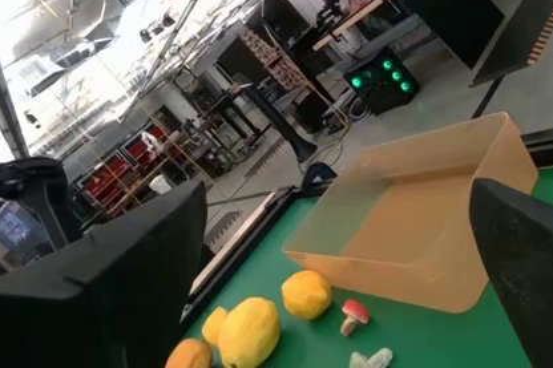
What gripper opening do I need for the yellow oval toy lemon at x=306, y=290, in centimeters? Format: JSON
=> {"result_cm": 5.2}
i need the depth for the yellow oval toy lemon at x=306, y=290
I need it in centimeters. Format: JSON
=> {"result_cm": 48.0}
